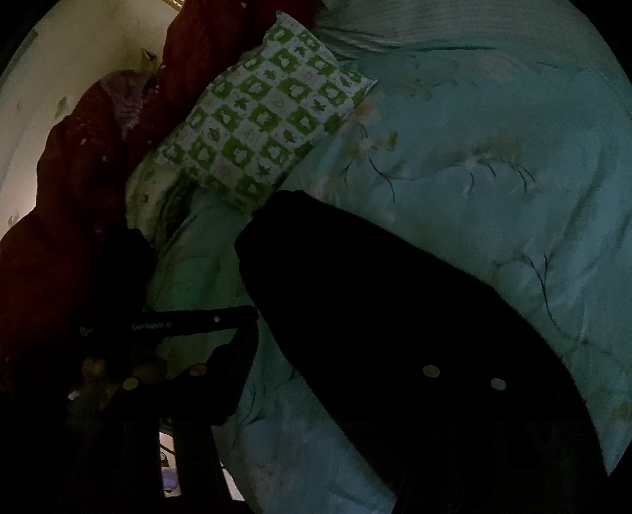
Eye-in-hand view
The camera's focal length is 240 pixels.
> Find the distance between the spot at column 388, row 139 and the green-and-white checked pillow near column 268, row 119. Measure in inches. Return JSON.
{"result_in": 7.3}
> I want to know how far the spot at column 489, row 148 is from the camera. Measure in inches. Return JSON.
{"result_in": 6.6}
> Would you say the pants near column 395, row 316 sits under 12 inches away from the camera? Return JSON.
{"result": true}
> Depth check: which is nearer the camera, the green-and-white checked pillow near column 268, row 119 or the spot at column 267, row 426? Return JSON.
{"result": "spot at column 267, row 426"}
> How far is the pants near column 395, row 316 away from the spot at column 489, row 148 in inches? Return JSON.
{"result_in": 7.3}
